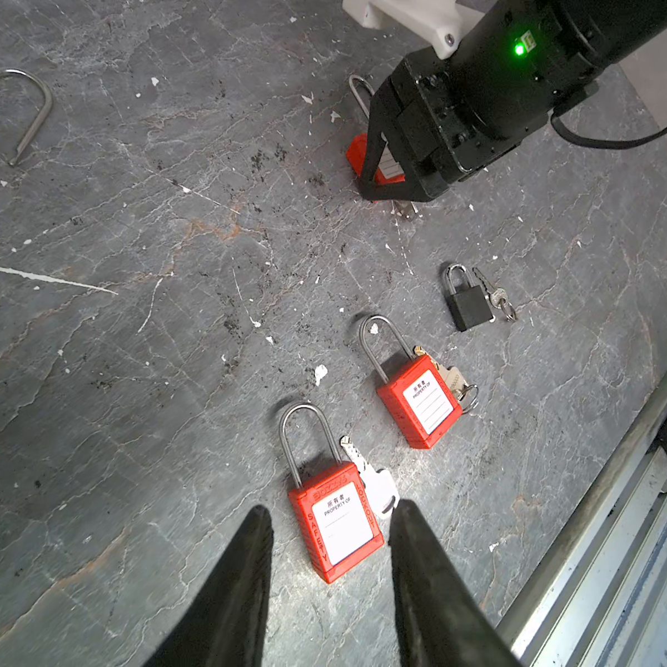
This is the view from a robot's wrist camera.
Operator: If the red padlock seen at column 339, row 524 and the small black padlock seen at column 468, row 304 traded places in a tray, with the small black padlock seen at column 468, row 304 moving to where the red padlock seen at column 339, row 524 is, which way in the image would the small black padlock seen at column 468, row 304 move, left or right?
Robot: left
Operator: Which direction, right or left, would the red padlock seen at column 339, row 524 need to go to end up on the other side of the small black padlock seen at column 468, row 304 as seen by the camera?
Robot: right
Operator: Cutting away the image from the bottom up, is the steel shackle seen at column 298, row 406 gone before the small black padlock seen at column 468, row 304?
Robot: yes
